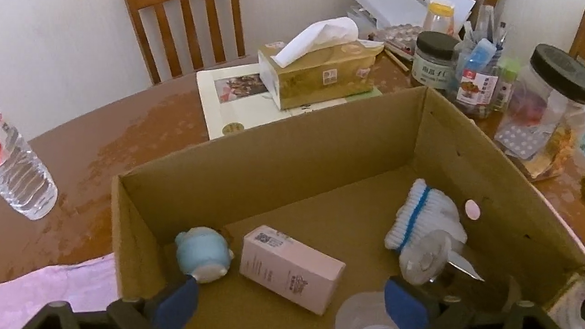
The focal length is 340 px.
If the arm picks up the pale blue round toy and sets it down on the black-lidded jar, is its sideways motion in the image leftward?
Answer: no
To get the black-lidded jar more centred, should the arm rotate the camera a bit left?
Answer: no
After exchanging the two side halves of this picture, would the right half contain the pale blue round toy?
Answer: yes
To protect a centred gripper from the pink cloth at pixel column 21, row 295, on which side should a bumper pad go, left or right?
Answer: left
